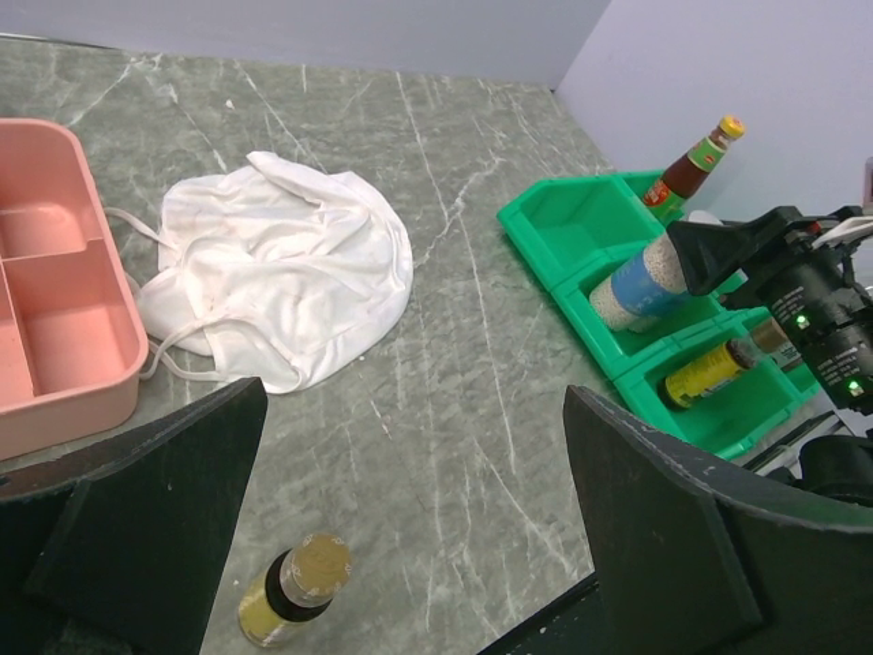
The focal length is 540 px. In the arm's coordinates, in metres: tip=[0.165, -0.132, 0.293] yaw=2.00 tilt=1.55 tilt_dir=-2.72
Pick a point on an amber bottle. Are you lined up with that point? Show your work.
Amber bottle: pixel (298, 591)
Where the gripper would land if it went straight down: (309, 531)
Gap right in the picture ≈ 0.000 m
Gap up in the picture ≈ -0.024 m
Picture right, in the arm's axes = (cos(yaw), sin(yaw)) = (cos(2.00), sin(2.00)) = (-0.416, 0.909)
Picture up, in the arm's axes = (-sin(yaw), cos(yaw)) = (-0.909, -0.416)
Move = gap right × picture right + gap up × picture up = 0.000 × (-0.416, 0.909) + (-0.024) × (-0.909, -0.416) = (0.022, 0.010) m
Target = tip + move = (0.165, -0.132) + (0.022, 0.010) = (0.187, -0.122) m
Distance to move = √(0.022² + 0.010²) = 0.024 m
Lined up (within 0.02 m)? 0.024 ≥ 0.02, so no
